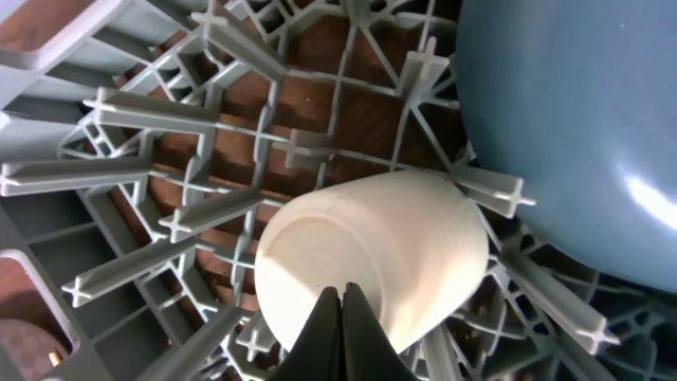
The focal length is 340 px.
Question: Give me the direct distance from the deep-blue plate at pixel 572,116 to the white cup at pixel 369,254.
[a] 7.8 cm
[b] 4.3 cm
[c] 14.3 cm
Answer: a

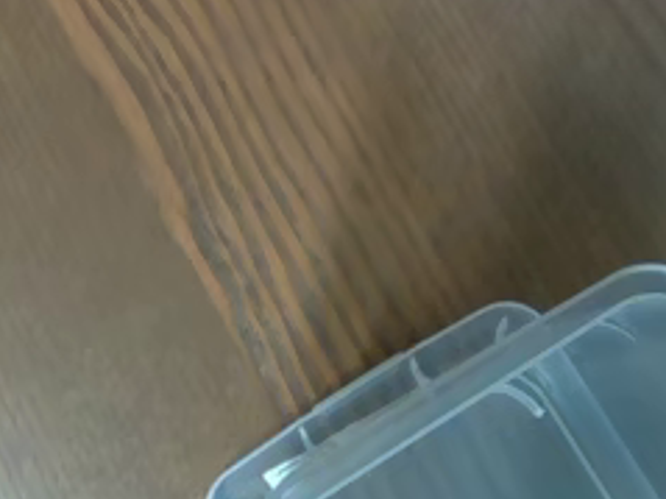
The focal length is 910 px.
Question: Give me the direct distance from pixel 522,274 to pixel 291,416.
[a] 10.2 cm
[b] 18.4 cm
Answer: a

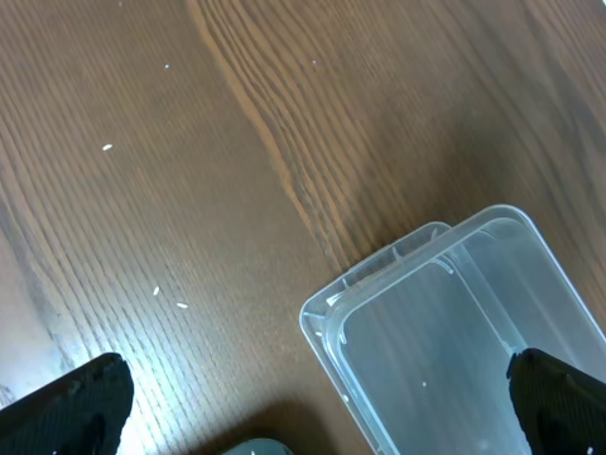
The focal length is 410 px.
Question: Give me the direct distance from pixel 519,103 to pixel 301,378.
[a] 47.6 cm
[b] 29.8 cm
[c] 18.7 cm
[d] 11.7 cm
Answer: b

